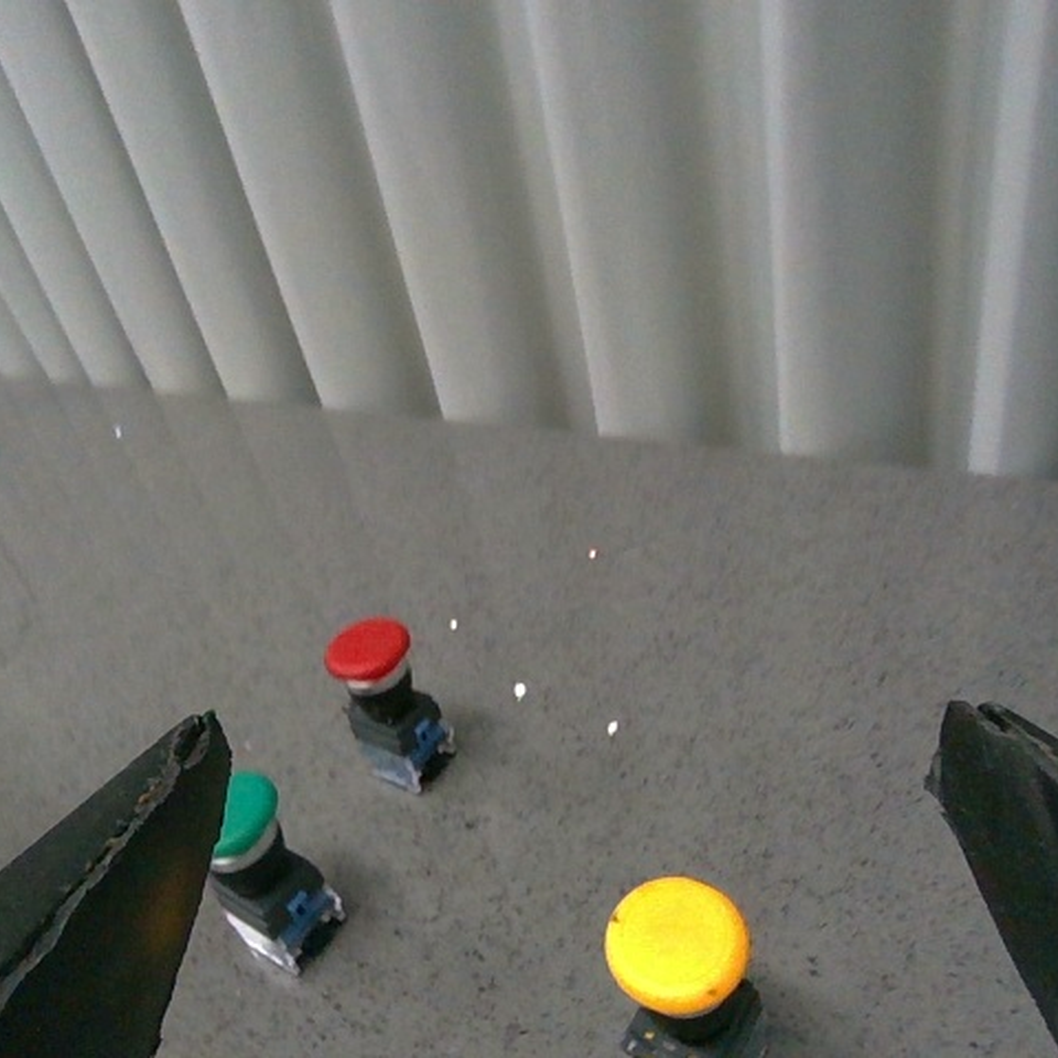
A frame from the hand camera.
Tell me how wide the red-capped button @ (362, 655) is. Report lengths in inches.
1.4 inches.
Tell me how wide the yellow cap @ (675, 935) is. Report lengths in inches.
1.4 inches.
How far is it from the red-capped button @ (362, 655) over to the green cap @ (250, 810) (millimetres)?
82 millimetres.
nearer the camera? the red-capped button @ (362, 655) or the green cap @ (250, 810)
The green cap.
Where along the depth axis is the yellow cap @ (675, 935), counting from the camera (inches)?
9.2 inches.
